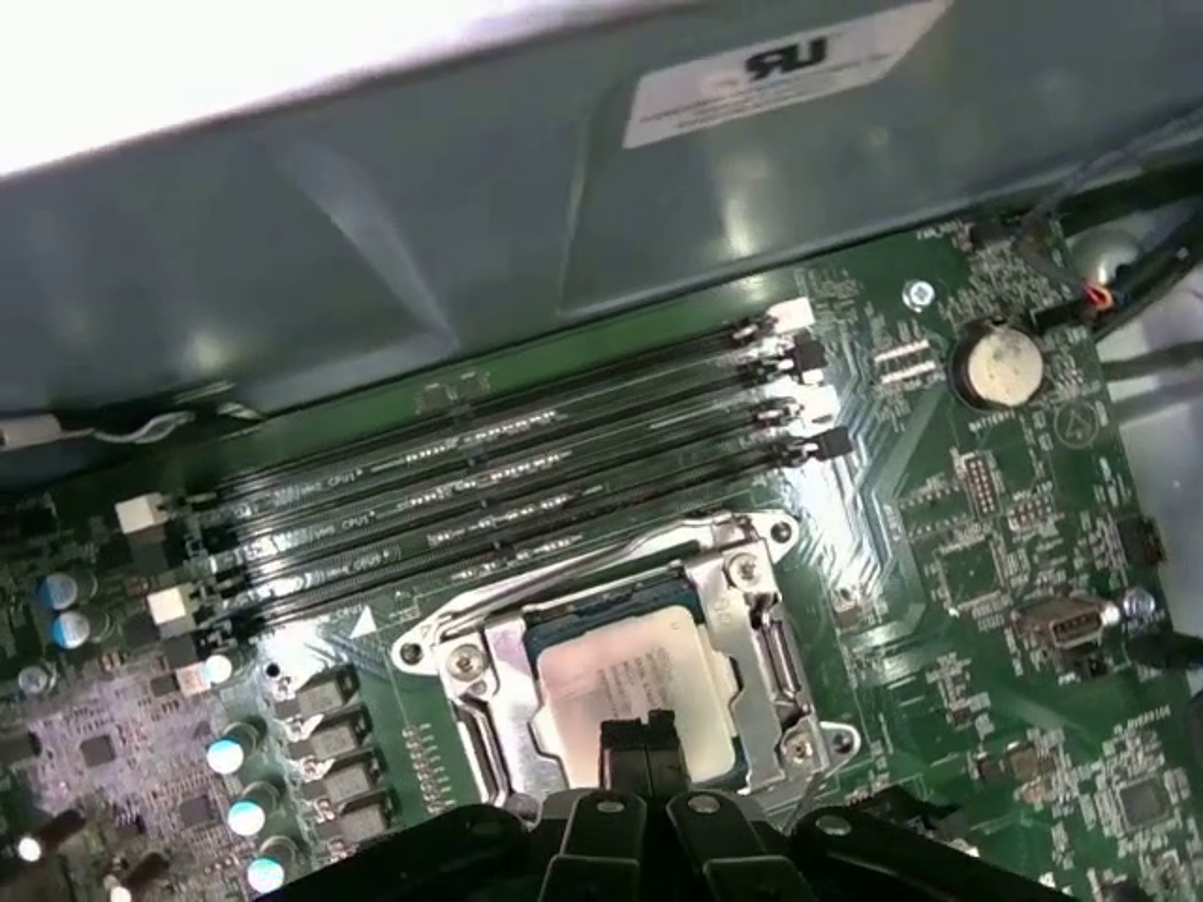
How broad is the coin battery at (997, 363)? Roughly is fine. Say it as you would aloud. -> two centimetres
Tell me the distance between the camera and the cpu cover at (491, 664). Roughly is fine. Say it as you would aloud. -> seventeen centimetres
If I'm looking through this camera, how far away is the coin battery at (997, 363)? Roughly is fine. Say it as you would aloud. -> eighteen centimetres
